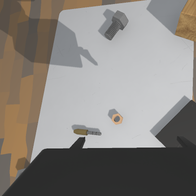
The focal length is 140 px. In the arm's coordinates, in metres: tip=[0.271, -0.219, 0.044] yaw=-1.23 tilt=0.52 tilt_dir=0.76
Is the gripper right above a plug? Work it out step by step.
Plug: pixel (85, 132)
Spot straight below the gripper: (139, 135)
Error right in the image ~ -0.105 m
Error up in the image ~ 0.006 m
Image right, in the arm's axes = (cos(yaw), sin(yaw)) = (cos(-1.23), sin(-1.23)) = (0.334, -0.942)
Image up, in the arm's axes = (-sin(yaw), cos(yaw)) = (0.942, 0.334)
Move = error right * image right + error up * image up = -0.105 * (0.334, -0.942) + 0.006 * (0.942, 0.334) = (-0.029, 0.101) m
Goal = tip + move = (0.271, -0.219) + (-0.029, 0.101) = (0.242, -0.118) m
Distance to move = sqrt((-0.029)**2 + 0.101**2) = 0.105 m
Lined up (within 0.02 m)? 0.105 >= 0.02, so no
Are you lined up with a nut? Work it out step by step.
Nut: pixel (115, 116)
Spot straight below the gripper: (139, 135)
Error right in the image ~ -0.046 m
Error up in the image ~ 0.037 m
Image right, in the arm's axes = (cos(yaw), sin(yaw)) = (cos(-1.23), sin(-1.23)) = (0.334, -0.942)
Image up, in the arm's axes = (-sin(yaw), cos(yaw)) = (0.942, 0.334)
Move = error right * image right + error up * image up = -0.046 * (0.334, -0.942) + 0.037 * (0.942, 0.334) = (0.019, 0.056) m
Goal = tip + move = (0.271, -0.219) + (0.019, 0.056) = (0.290, -0.163) m
Distance to move = sqrt(0.019**2 + 0.056**2) = 0.059 m
Lined up (within 0.02 m)? 0.059 >= 0.02, so no
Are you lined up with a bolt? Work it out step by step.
Bolt: pixel (116, 24)
Spot straight below the gripper: (139, 135)
Error right in the image ~ -0.037 m
Error up in the image ~ 0.228 m
Image right, in the arm's axes = (cos(yaw), sin(yaw)) = (cos(-1.23), sin(-1.23)) = (0.334, -0.942)
Image up, in the arm's axes = (-sin(yaw), cos(yaw)) = (0.942, 0.334)
Move = error right * image right + error up * image up = -0.037 * (0.334, -0.942) + 0.228 * (0.942, 0.334) = (0.202, 0.111) m
Goal = tip + move = (0.271, -0.219) + (0.202, 0.111) = (0.473, -0.108) m
Distance to move = sqrt(0.202**2 + 0.111**2) = 0.230 m
Lined up (within 0.02 m)? 0.230 >= 0.02, so no
